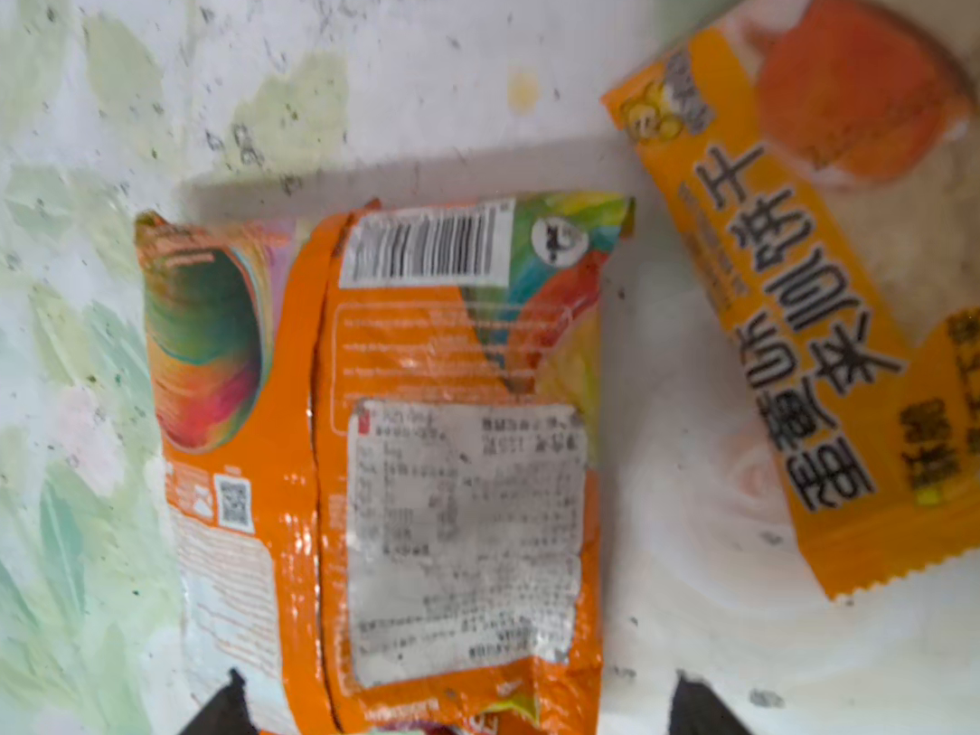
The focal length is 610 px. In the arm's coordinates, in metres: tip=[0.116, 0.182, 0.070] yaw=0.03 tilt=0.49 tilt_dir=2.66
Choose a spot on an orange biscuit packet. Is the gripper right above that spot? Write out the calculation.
Orange biscuit packet: at (928, 248)
Where the gripper would land: (529, 591)
Gap right in the image ≈ 0.061 m
Gap up in the image ≈ 0.067 m
Image right, in the arm's axes = (cos(yaw), sin(yaw)) = (cos(0.03), sin(0.03)) = (1.000, 0.030)
Image up, in the arm's axes = (-sin(yaw), cos(yaw)) = (-0.030, 1.000)
Move = gap right × image right + gap up × image up = 0.061 × (1.000, 0.030) + 0.067 × (-0.030, 1.000) = (0.059, 0.069) m
Goal = tip + move = (0.116, 0.182) + (0.059, 0.069) = (0.175, 0.251) m
Distance to move = √(0.059² + 0.069²) = 0.091 m
Lined up (within 0.02 m)? 0.091 ≥ 0.02, so no
